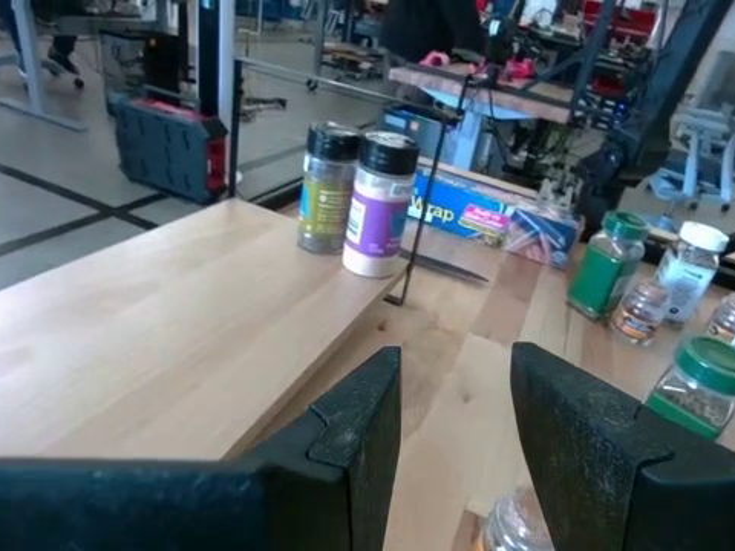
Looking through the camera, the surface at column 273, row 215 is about 49.1 cm away.
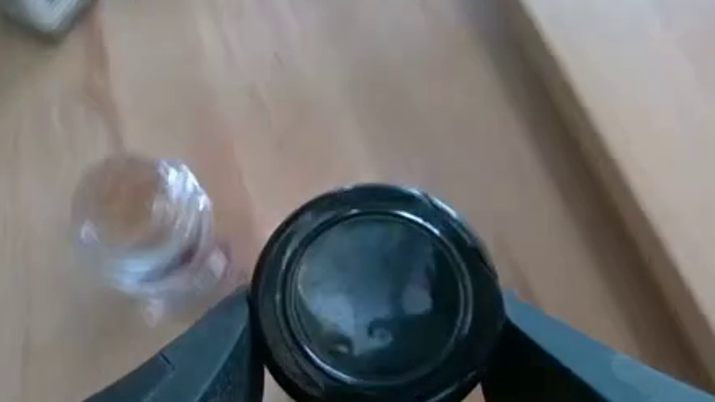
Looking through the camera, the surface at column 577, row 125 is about 18.8 cm away.
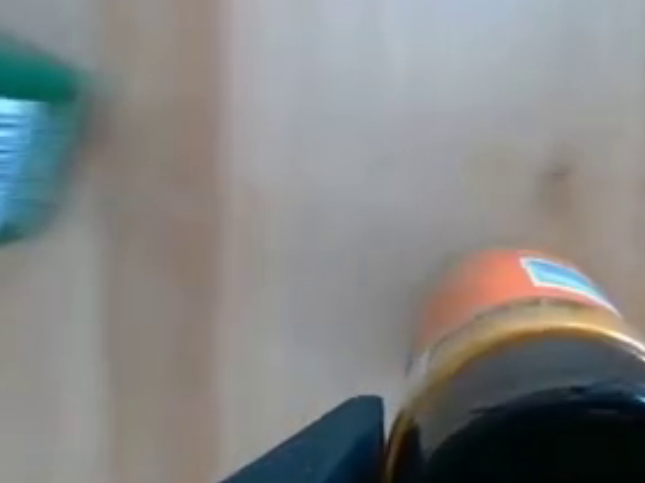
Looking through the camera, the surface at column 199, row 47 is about 18.7 cm away.
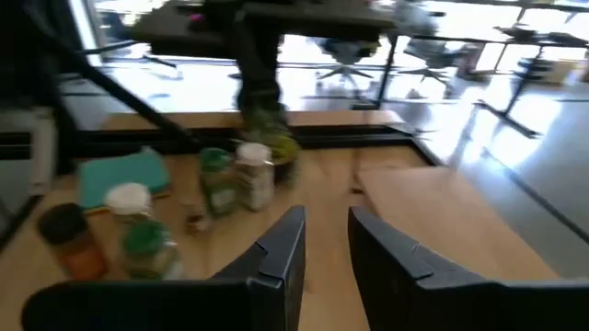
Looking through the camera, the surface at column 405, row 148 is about 70.5 cm away.
